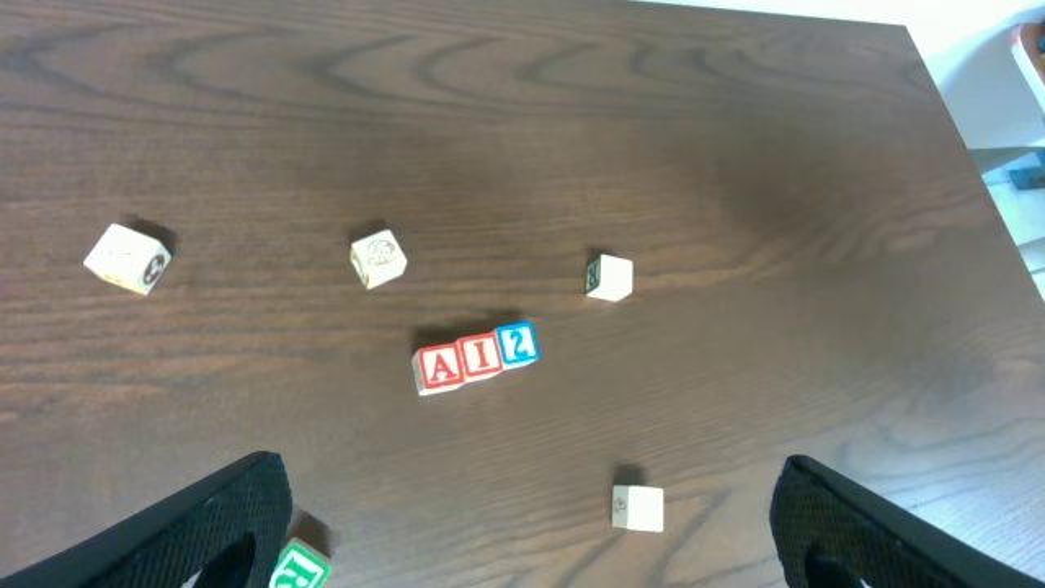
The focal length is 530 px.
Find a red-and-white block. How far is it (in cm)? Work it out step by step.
Pixel: (436, 360)
Edge pixels: (415, 373), (462, 365)
Apparent span = √((462 - 415)² + (373 - 365)²) = 48 px
Physical span ≈ 3.3 cm
Depth = focal length × physical span / apparent span = 530 × 3.3 / 48 = 36.4 cm
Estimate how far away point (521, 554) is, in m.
0.386
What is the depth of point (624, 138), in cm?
54.2
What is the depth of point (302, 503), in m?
0.347
